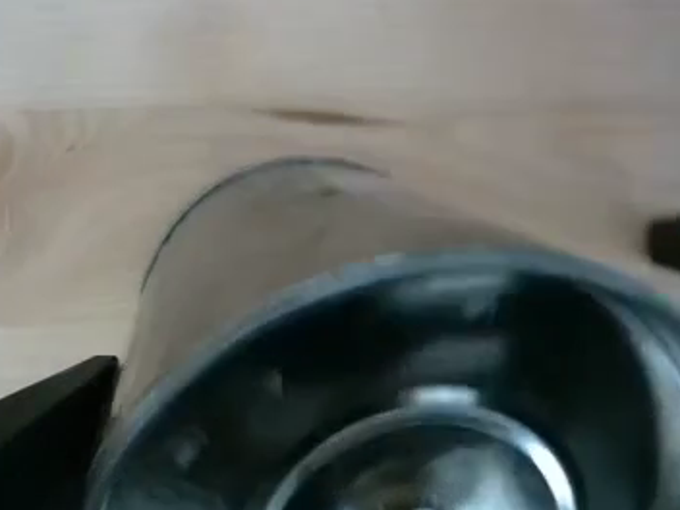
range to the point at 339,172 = 13.6 centimeters
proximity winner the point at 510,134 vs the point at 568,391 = the point at 568,391
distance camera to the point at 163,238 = 13.6 centimeters
